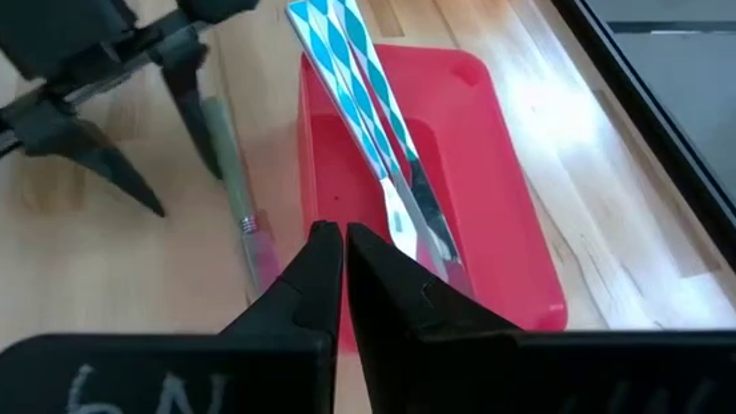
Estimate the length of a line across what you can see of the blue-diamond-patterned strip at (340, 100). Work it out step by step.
Actual span: about 11.8 cm
Edge pixels: (294, 1), (378, 179)
Apparent span = sqrt((378 - 294)^2 + (179 - 1)^2) = 197 px
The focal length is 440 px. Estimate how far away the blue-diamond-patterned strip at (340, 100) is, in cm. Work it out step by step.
Distance = focal length * actual span / apparent span = 440 * 11.8 / 197 = 26.4 cm
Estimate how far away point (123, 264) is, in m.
0.252
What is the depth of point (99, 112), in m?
0.297
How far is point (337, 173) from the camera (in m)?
0.303
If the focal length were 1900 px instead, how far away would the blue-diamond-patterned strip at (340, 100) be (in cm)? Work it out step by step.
Distance = focal length * actual span / apparent span = 1900 * 11.8 / 197 = 113.8 cm
